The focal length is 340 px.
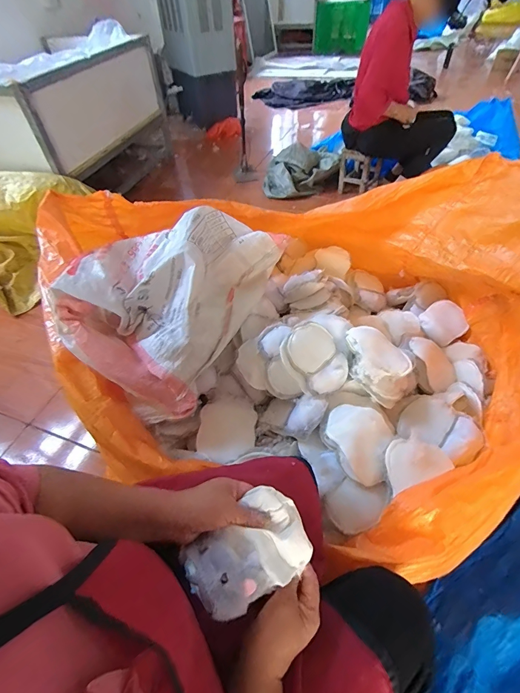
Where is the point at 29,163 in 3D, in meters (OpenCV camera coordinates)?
(-1.067, -0.848, 1.571)

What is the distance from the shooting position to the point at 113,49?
70.66 inches

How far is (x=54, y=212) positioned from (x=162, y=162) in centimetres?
169.4

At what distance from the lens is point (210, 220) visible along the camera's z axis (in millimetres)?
907

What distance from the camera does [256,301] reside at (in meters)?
0.906

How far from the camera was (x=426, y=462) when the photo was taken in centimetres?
67.8

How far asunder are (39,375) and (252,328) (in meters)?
0.870

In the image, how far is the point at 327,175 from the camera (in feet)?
6.504

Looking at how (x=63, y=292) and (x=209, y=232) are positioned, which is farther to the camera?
(x=209, y=232)

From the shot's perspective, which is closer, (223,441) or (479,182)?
(223,441)

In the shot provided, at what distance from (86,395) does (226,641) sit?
54.7 centimetres

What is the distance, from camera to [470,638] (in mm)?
688

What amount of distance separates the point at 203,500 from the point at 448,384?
0.810m

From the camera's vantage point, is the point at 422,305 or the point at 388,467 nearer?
the point at 388,467

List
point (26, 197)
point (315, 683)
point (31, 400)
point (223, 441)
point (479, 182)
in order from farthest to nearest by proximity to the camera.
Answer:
1. point (26, 197)
2. point (31, 400)
3. point (479, 182)
4. point (223, 441)
5. point (315, 683)

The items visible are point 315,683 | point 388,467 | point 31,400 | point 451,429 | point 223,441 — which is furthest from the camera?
point 31,400

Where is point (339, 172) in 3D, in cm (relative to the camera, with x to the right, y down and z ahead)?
(45.4, -99.7, 195.0)

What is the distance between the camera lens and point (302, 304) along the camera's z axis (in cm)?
108.3

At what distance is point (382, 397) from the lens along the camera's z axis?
790 mm

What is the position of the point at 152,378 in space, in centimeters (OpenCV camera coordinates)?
(-24.3, 7.3, 76.7)

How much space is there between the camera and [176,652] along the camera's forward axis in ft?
0.916

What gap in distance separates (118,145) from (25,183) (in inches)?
24.87

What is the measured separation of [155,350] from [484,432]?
758 millimetres
